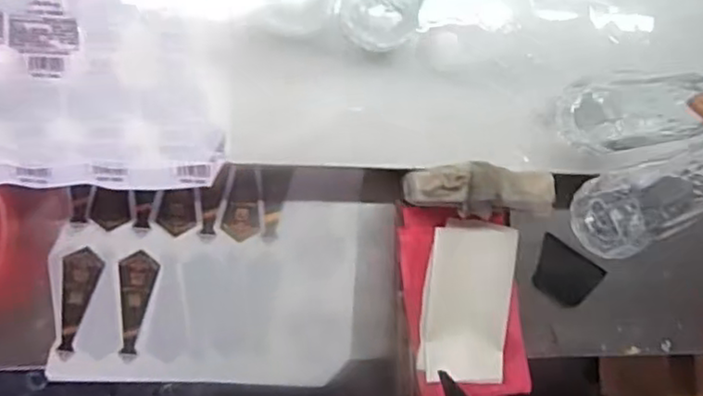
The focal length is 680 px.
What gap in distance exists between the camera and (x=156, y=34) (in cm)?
58.8

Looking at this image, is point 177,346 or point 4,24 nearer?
point 4,24

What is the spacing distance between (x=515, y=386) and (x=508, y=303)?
8.3 cm

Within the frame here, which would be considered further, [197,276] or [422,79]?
[197,276]

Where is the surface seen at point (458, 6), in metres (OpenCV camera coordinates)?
(0.098, -0.175, 0.609)

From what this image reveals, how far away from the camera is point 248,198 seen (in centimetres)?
71.4

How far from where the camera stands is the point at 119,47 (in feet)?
1.922

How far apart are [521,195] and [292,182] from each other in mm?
247

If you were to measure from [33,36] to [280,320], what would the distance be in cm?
35.5

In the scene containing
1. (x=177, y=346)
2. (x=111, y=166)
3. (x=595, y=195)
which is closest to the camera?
(x=595, y=195)

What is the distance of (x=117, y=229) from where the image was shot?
70.8 cm

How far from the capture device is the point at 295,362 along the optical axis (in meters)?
0.728

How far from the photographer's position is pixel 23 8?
0.575 m

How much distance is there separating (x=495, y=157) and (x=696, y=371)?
633 mm

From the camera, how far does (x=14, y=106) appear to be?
1.909ft

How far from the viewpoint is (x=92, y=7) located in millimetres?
579

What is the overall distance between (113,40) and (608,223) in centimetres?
43.7

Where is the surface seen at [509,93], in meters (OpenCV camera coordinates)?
(0.149, -0.098, 0.626)

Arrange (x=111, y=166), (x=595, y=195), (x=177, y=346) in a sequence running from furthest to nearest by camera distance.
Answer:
(x=177, y=346) > (x=111, y=166) > (x=595, y=195)

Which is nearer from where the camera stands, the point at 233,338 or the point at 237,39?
the point at 237,39

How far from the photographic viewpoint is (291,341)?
2.388 feet

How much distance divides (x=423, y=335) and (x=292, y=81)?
28.0 cm

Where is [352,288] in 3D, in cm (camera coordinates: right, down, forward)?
(0.2, 9.5, 72.4)
